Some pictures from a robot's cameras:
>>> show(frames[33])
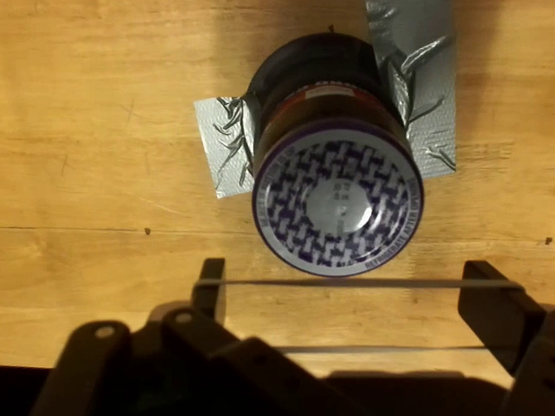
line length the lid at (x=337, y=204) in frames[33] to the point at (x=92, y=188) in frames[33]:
22.2cm
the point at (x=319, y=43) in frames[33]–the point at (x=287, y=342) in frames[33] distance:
24.1cm
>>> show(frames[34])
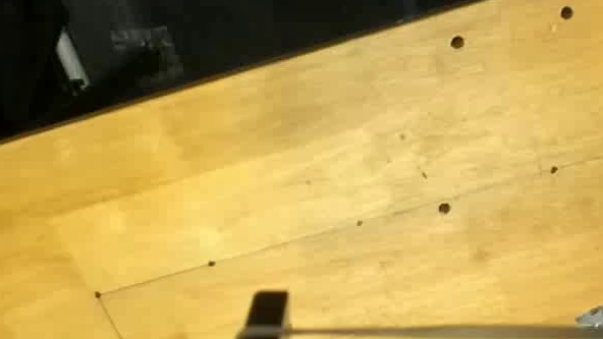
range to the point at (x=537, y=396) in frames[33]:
8.2cm
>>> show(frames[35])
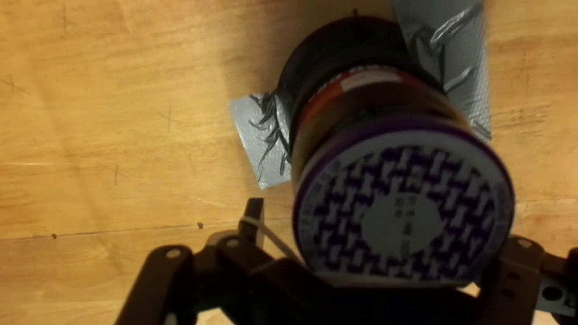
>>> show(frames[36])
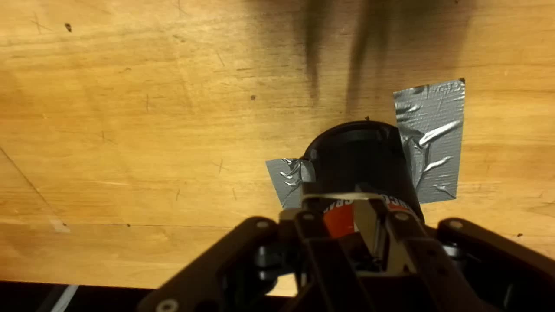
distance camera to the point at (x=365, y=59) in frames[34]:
55.6cm
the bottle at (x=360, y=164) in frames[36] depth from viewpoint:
23.5cm
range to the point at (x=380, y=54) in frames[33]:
27.3cm
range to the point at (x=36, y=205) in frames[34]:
61.5cm
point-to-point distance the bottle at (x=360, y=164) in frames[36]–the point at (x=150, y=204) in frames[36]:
23.9cm
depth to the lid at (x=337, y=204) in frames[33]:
17.2cm
